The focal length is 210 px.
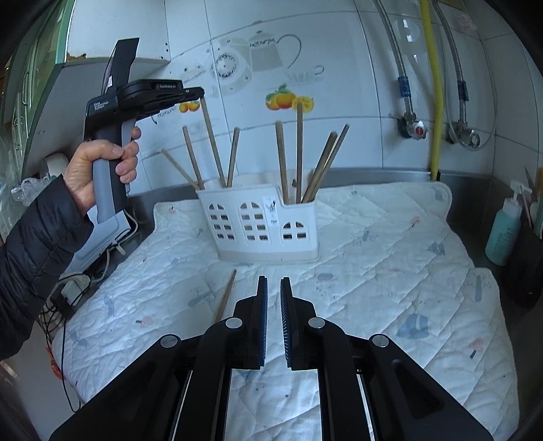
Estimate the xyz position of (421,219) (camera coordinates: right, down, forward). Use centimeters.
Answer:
(32.4, -2.4, 36.6)

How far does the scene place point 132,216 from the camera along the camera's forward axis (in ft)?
2.143

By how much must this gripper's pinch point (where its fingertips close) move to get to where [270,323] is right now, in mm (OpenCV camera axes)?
(-1, 83, 122)

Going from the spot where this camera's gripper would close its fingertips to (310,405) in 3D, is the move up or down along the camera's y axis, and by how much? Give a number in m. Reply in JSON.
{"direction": "down", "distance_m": 0.135}

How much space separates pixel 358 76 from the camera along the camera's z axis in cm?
29.8

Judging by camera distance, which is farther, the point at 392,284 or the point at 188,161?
the point at 188,161

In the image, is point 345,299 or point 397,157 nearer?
point 345,299

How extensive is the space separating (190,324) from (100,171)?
23.4 centimetres

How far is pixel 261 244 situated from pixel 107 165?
25.9 cm

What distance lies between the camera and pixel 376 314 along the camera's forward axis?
226 millimetres

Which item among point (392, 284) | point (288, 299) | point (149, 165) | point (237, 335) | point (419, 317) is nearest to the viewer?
point (237, 335)

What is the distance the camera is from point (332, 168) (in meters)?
0.418

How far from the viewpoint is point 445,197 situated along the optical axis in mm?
325

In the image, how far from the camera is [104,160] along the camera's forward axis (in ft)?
0.535

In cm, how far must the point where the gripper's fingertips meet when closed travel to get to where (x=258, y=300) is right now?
3.2

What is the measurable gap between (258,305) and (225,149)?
445 millimetres

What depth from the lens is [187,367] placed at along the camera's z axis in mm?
63

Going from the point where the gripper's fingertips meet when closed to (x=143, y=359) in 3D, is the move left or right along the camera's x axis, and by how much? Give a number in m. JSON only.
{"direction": "left", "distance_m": 0.046}

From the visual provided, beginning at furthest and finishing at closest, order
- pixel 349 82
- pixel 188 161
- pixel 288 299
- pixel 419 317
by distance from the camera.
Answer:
pixel 188 161
pixel 349 82
pixel 419 317
pixel 288 299

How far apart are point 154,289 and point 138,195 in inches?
16.82

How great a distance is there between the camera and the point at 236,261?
0.380 meters

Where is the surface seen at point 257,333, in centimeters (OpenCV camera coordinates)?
(-0.5, 4.1, 7.5)

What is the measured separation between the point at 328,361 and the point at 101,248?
2.302ft

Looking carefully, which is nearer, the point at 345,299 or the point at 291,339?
the point at 291,339

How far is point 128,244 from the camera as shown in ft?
1.850

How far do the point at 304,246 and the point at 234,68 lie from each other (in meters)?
0.401

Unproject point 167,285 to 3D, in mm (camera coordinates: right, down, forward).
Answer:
(-193, 102, 348)
